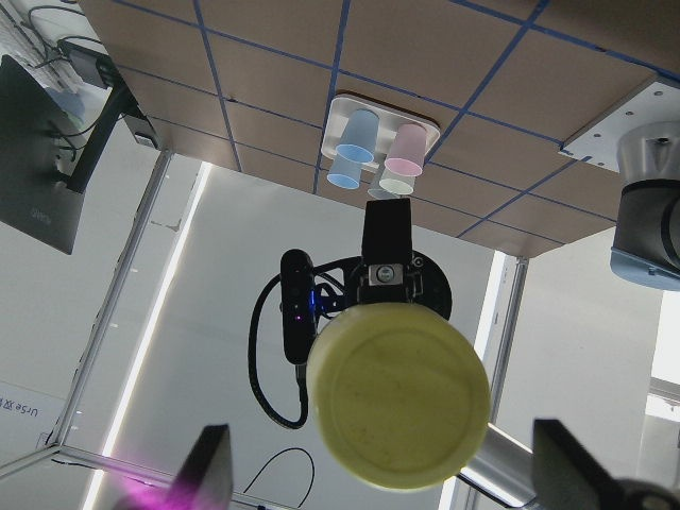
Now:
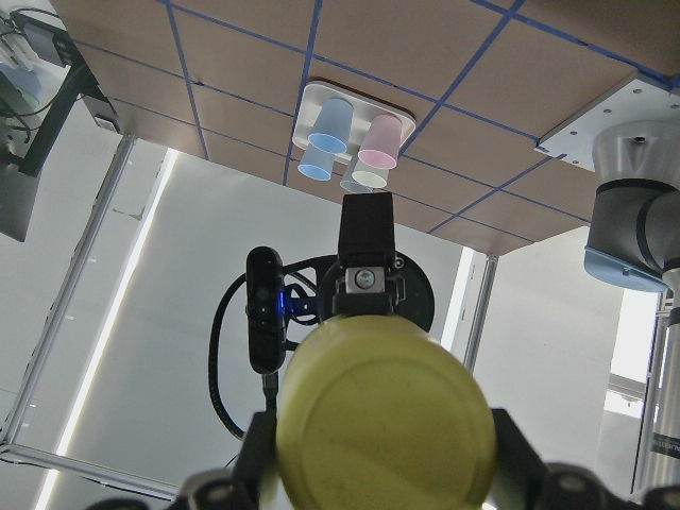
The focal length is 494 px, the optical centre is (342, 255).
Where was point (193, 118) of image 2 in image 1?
[227, 133]
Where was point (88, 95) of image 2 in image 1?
[129, 114]
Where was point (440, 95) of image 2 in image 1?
[463, 103]
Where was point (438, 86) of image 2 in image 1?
[460, 95]
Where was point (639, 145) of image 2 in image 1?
[662, 145]
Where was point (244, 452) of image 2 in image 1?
on the gripper
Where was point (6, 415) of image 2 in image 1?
[57, 418]
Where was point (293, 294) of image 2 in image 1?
[323, 293]
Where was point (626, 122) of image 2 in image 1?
[649, 124]
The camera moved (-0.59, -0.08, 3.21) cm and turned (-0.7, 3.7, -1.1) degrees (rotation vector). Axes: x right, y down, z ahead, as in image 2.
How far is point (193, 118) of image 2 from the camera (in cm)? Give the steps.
Match in image 1: (227, 133)
Lens distortion: small
Without the rotation = (227, 133) rotated by (0.7, -3.7, 1.1) degrees = (195, 122)
Shift in y = 122 - 118 = 4 px, too small to triangulate
Depth by eye ≈ 121.3 cm
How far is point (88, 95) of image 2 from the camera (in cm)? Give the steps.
Match in image 1: (129, 114)
Lens distortion: small
Without the rotation = (129, 114) rotated by (0.7, -3.7, 1.1) degrees = (92, 98)
Shift in x = 92 - 88 = 4 px, too small to triangulate
Depth by eye ≈ 125.3 cm
